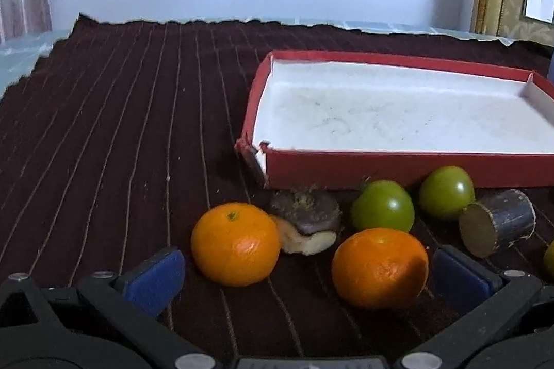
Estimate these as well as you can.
[request] If the robot picked up the dark striped cloth at (99, 160) and carried it over to the orange at (234, 241), would it move up or down in the image?
[reply] down
[request] Is the orange at (234, 241) positioned nearer to the camera than the red-edged tray at (328, 120), or farther away from it? Answer with closer or farther.
[reply] closer
[request] If the red-edged tray at (328, 120) were picked up and set down at the orange at (234, 241), which way would it have moved across the image: left or right?
[reply] left
[request] Find the orange at (234, 241) in the image. Is the dark striped cloth at (99, 160) to the right or left of it?
[reply] left
[request] Does the orange at (234, 241) measure less than 2 centimeters in width?
[reply] no
[request] Would a robot that picked up the orange at (234, 241) and carried it to the dark striped cloth at (99, 160) need to move it farther from the camera or closer to the camera?
[reply] farther
[request] The red-edged tray at (328, 120) remains still. In the picture, must the orange at (234, 241) travel down or up to get to it?
[reply] up
